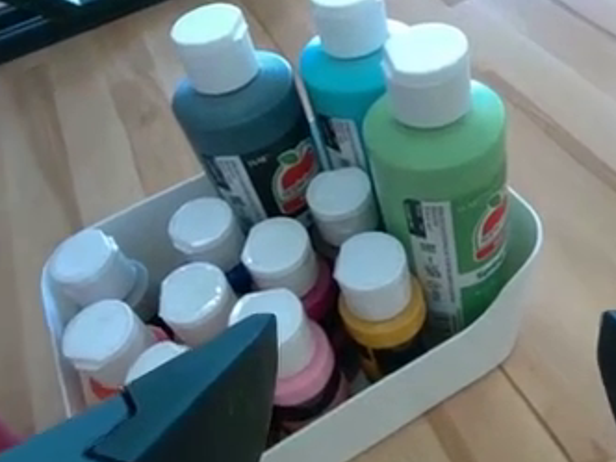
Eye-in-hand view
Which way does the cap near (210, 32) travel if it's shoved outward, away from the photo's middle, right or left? left
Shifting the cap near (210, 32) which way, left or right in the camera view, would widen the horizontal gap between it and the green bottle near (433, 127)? left
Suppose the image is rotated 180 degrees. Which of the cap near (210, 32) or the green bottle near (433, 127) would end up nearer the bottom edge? the cap
